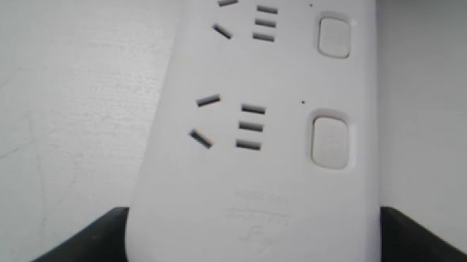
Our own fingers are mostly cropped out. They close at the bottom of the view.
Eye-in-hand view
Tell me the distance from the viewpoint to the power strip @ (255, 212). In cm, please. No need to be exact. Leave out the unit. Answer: 11
